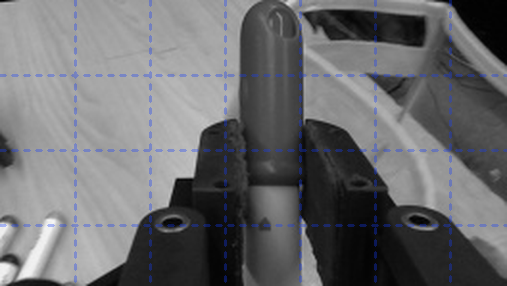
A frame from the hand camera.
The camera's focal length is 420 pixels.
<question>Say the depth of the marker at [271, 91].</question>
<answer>97 mm.</answer>
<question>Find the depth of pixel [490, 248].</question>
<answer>418 mm.</answer>
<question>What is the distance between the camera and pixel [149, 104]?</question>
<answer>451 mm.</answer>
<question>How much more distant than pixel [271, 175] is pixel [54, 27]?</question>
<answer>411 mm.</answer>
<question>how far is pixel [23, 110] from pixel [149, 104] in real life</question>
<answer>125 mm.</answer>
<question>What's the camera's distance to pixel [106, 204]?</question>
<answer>363 mm.</answer>
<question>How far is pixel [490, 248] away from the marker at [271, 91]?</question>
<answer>409 mm.</answer>
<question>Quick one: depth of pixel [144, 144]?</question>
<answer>415 mm.</answer>
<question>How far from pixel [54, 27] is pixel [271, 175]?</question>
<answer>505 mm.</answer>
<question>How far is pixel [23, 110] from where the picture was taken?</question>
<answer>412 mm.</answer>
